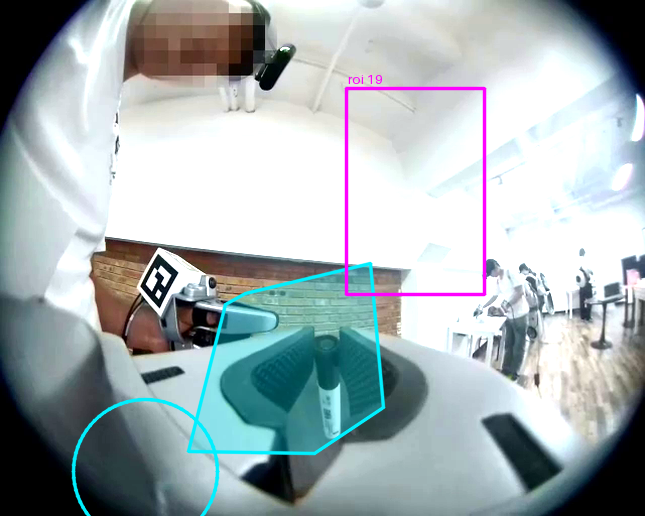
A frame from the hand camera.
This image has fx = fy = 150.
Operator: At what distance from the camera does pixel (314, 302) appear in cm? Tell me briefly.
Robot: Somewhere near 106.6 cm.
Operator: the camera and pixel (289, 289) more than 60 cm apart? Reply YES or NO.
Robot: YES
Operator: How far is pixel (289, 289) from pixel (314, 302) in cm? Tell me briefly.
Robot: Around 20.5 cm, point to point.
